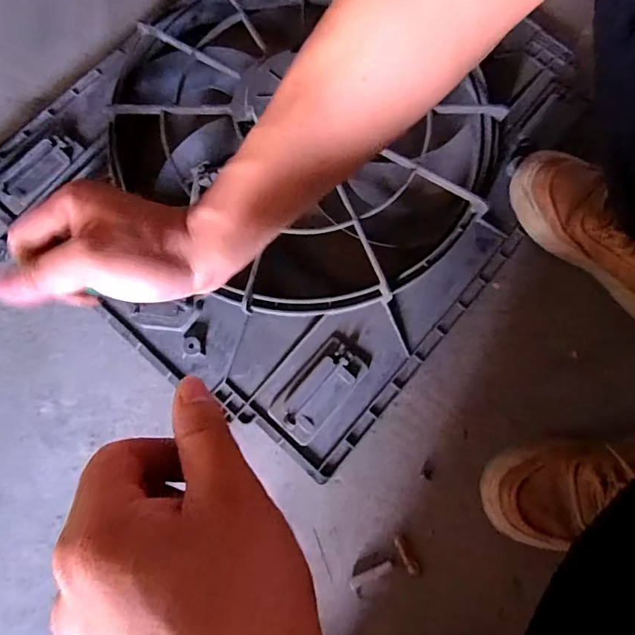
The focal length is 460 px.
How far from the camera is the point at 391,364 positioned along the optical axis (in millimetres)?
557

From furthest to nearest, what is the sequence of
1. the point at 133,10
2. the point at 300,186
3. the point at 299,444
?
the point at 133,10
the point at 299,444
the point at 300,186

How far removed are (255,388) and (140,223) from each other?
0.319m

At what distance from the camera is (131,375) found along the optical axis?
57.9cm

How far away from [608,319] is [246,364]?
0.457m

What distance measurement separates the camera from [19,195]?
55.7 centimetres

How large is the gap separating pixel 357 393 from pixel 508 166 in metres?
0.344

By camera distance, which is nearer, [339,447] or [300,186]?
[300,186]

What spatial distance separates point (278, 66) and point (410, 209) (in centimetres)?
24.0

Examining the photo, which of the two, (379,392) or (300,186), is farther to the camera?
(379,392)

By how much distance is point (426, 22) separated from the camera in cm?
21.3

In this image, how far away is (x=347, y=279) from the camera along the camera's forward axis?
1.808 ft

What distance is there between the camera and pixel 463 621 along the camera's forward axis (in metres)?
0.553

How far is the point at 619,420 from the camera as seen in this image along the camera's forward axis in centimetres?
56.6

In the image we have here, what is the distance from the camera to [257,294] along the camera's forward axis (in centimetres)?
52.8

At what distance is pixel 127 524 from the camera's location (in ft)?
0.540

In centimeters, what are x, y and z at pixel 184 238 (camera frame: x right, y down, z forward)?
(-8.0, -4.8, 27.0)

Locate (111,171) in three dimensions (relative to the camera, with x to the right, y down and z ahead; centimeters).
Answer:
(-26.1, -18.6, 56.3)

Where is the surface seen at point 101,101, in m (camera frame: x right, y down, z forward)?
(-0.285, -0.285, 0.574)

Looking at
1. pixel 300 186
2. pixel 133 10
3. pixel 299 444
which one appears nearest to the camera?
pixel 300 186

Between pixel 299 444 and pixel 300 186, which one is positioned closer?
pixel 300 186

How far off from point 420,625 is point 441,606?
0.103 feet

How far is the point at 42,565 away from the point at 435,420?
48.1 centimetres
